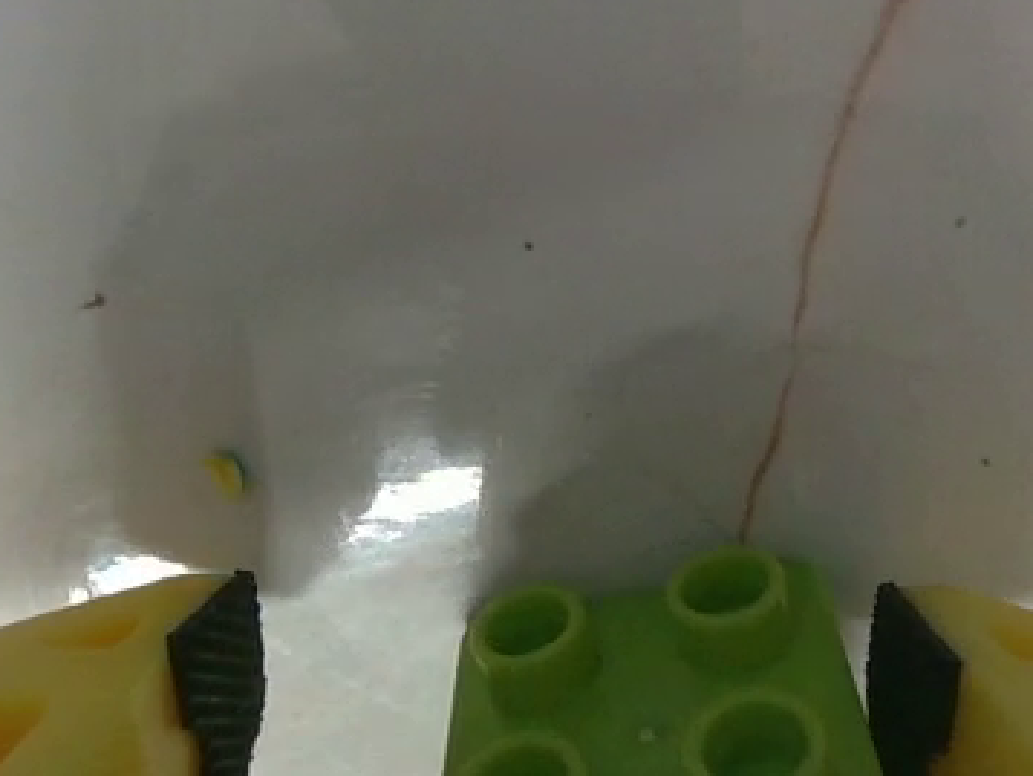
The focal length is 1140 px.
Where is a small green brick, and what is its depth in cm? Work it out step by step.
Position in the image: (662, 754)
Edges: (451, 734), (867, 734)
Size in pixels = 867 - 451 = 416 px
Physical size ~ 3.1 cm
Depth = focal length * physical size / size in pixels = 1140 * 3.1 / 416 = 8.5 cm
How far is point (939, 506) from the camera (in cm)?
9.5
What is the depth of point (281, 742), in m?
0.11
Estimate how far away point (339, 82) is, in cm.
8.3
